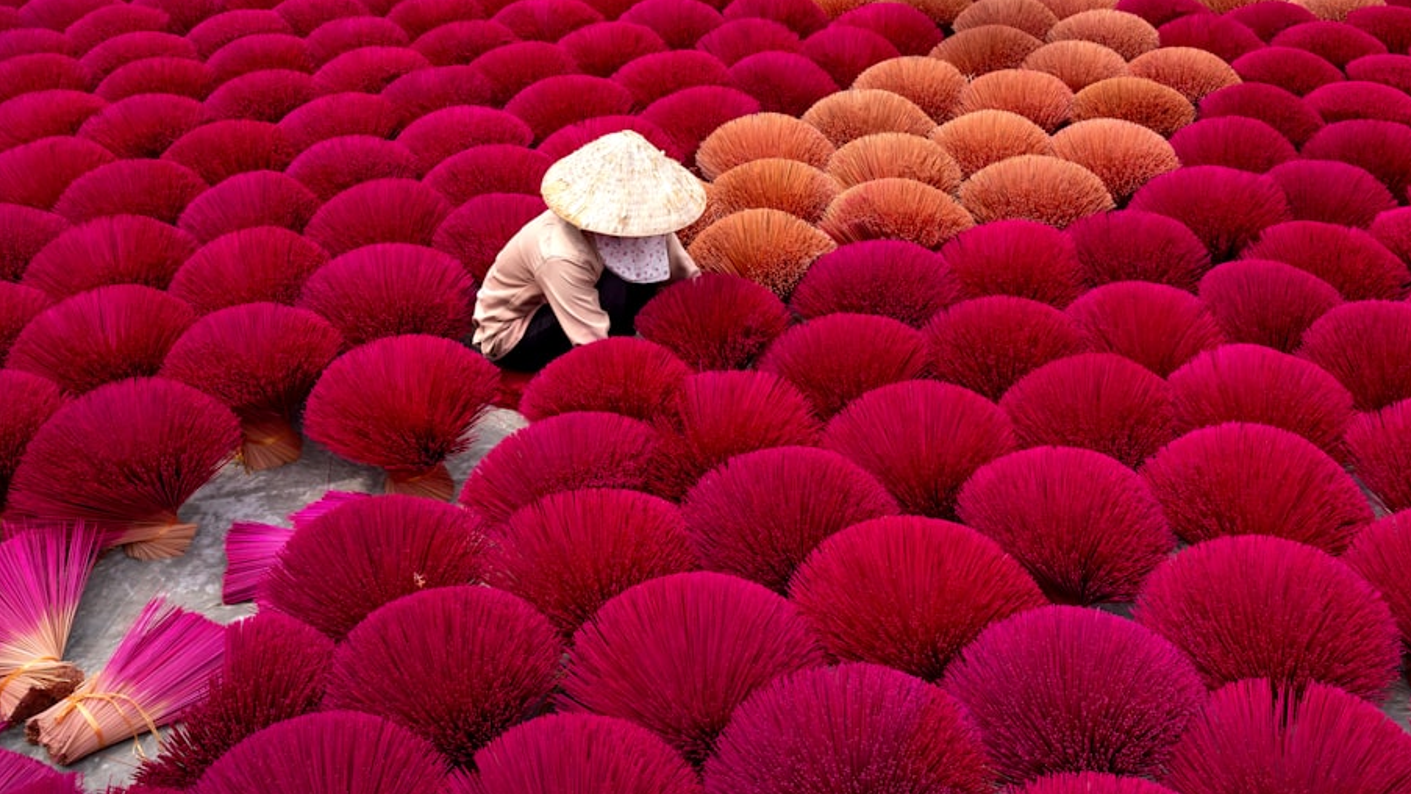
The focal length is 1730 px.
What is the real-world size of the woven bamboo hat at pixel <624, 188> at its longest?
It comes to about 40 cm.
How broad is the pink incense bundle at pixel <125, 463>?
55 cm
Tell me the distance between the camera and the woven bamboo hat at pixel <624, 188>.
Looks like 425 cm.
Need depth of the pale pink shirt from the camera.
The pale pink shirt sits about 432 cm away.
